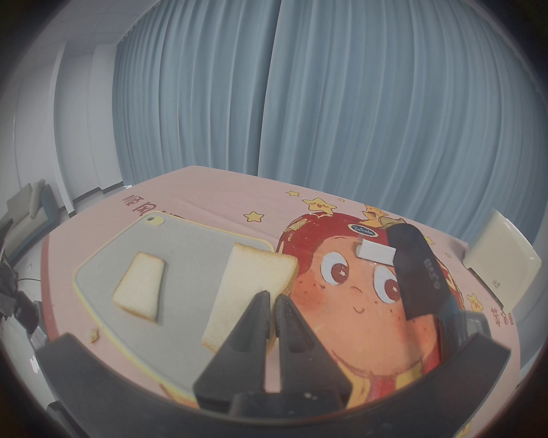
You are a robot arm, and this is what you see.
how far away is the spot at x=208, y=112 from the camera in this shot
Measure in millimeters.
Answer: about 925mm
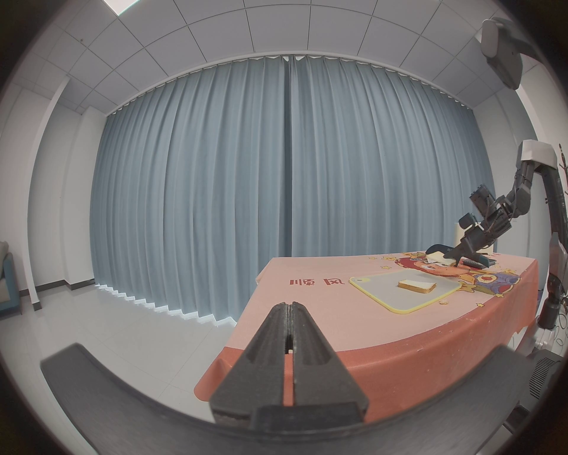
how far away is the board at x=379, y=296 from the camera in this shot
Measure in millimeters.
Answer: about 277mm
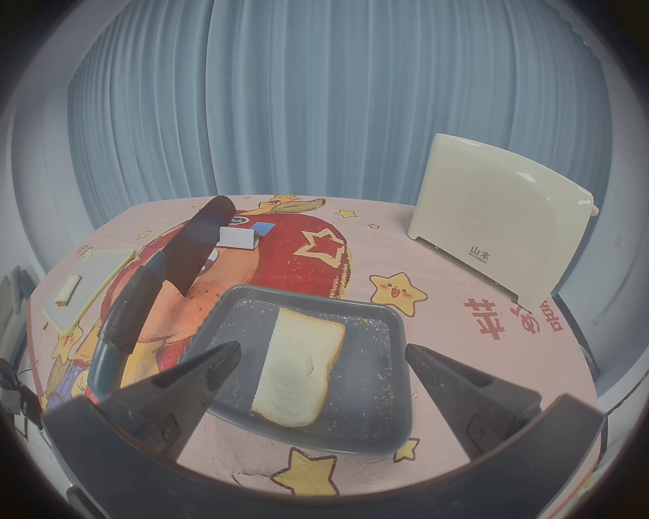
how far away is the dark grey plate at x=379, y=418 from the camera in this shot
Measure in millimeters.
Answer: about 81mm
